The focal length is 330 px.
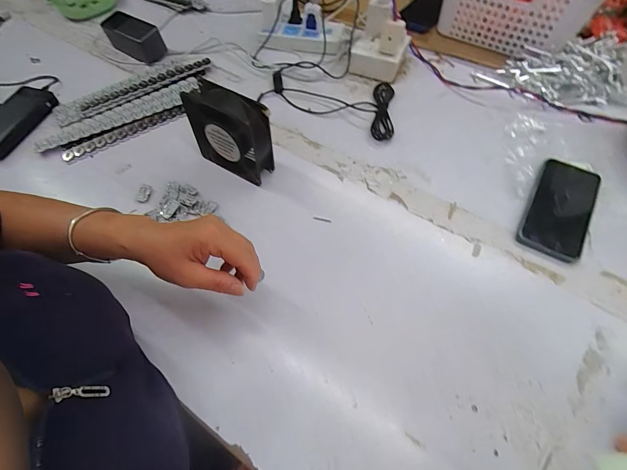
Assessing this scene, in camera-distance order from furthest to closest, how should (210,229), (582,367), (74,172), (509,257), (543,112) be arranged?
(543,112), (74,172), (509,257), (582,367), (210,229)

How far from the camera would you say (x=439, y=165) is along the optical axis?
0.514 m

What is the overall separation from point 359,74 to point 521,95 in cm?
27.9

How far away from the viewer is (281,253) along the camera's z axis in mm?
436

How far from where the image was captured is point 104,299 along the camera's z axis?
11.48 inches

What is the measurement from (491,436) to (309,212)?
0.328m

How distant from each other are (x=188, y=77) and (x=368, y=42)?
13.23 inches

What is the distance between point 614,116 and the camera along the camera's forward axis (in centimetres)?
59.6

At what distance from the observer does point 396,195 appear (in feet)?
1.612

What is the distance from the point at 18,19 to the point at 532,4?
1.031 m

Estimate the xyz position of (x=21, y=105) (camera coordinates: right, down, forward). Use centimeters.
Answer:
(-51.1, -22.6, 54.2)

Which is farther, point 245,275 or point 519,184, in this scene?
point 519,184

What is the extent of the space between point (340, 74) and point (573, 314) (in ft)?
1.717

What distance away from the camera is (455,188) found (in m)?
0.498

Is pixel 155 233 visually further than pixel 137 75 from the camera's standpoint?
No

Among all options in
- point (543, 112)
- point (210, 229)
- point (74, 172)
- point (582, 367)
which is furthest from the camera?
point (543, 112)

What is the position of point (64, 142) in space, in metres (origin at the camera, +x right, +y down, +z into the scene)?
(-0.406, -0.150, 0.508)

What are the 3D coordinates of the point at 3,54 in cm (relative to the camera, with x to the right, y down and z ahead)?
(-65.2, -38.0, 65.3)

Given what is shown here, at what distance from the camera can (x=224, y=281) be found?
311 mm

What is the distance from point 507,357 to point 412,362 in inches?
4.24

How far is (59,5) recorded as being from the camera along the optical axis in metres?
0.702

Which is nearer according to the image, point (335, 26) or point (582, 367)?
point (582, 367)

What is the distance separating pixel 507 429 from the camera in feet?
1.115
